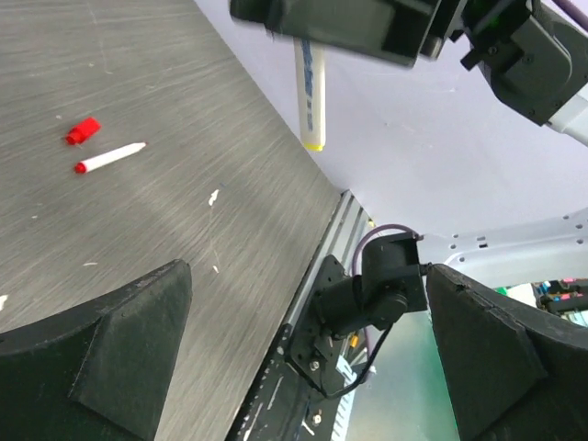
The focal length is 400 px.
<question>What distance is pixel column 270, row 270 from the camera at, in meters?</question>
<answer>0.473</answer>
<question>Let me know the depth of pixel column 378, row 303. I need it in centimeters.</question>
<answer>41.8</answer>
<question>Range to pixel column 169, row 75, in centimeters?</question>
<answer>49.9</answer>
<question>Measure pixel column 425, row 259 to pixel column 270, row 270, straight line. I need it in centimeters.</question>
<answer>17.8</answer>
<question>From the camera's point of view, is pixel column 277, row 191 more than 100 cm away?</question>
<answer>No</answer>
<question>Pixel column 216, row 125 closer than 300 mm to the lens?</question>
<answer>No</answer>
